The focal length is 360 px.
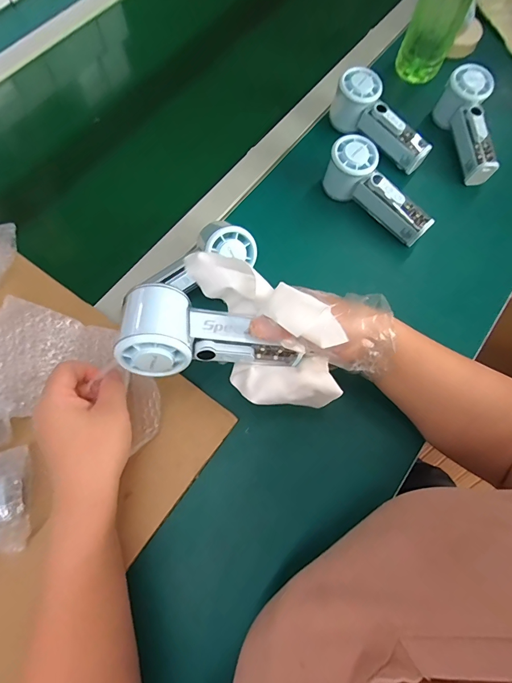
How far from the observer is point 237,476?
1.274 ft

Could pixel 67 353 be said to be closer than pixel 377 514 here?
No

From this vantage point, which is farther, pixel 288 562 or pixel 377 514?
pixel 288 562

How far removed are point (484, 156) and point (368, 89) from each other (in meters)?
0.172

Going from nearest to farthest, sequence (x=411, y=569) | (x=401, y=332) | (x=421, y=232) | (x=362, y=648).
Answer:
(x=362, y=648) → (x=411, y=569) → (x=401, y=332) → (x=421, y=232)

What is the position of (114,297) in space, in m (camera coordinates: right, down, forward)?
(-0.170, -0.052, 0.432)

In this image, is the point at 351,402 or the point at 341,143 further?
the point at 341,143

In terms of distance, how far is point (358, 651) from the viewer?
0.665 ft

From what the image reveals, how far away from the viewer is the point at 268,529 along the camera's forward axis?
37.6cm

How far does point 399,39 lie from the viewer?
0.551 metres

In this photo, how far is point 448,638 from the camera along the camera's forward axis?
18.8 centimetres

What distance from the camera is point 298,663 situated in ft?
0.688

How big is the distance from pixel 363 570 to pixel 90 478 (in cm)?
20.8

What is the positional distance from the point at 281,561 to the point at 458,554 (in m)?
0.197

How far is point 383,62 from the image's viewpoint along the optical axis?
1.938 ft

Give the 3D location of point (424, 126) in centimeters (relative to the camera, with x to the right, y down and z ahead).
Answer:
(25.8, -32.9, 55.1)

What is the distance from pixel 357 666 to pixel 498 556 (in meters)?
0.100

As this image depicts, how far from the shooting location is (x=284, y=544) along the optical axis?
1.218 ft

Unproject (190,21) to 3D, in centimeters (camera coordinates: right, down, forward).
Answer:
(-16.8, -82.7, 92.9)

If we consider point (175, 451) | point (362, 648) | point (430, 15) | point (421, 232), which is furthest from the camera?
point (430, 15)

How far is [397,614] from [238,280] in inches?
9.82

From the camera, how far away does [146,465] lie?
1.159 feet

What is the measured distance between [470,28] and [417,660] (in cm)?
77.4
